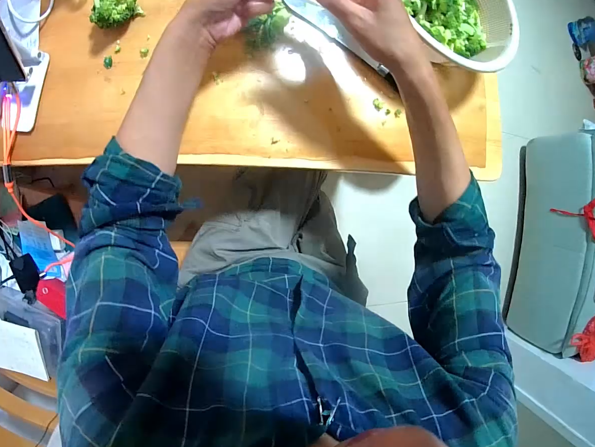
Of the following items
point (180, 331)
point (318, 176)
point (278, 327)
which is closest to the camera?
point (180, 331)

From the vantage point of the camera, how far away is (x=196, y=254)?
0.52 m

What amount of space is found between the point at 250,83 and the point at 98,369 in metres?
0.33

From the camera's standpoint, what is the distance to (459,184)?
289 mm

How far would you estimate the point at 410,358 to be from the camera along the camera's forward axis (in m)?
0.30

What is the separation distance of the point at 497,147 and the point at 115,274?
0.53 metres

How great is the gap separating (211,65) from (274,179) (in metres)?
0.21

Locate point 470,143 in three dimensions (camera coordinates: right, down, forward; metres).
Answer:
(0.259, -0.112, 0.395)

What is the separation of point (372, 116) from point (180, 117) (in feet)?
0.75

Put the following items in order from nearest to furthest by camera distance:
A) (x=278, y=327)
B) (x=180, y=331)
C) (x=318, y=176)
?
1. (x=180, y=331)
2. (x=278, y=327)
3. (x=318, y=176)

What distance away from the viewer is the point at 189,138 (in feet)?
1.06

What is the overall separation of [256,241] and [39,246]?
516 mm

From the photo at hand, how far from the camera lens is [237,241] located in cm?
48.3

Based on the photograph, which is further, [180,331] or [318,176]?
[318,176]

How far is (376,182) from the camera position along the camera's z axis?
114.8cm

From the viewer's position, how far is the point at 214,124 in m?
0.33

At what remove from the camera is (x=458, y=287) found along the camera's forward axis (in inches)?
11.65

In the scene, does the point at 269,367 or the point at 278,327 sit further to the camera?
the point at 278,327

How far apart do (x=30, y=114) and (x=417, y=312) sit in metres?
0.55

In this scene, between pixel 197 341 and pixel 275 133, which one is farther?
pixel 275 133

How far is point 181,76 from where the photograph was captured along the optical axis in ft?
0.80

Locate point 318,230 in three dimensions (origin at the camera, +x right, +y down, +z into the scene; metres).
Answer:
(0.038, 0.013, 0.553)

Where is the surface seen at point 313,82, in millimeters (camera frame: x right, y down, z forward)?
(22, -166, 341)
